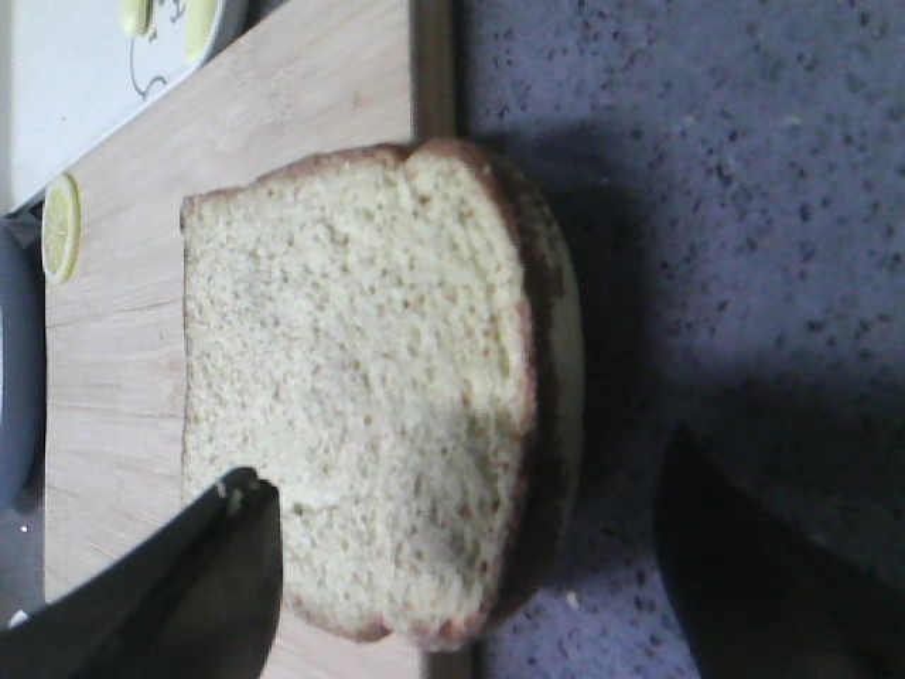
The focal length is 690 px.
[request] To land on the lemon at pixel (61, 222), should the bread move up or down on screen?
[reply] up
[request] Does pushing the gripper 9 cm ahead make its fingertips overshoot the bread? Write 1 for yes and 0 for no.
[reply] 1
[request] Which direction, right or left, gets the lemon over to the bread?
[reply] right
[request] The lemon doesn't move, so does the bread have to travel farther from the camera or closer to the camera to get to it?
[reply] farther
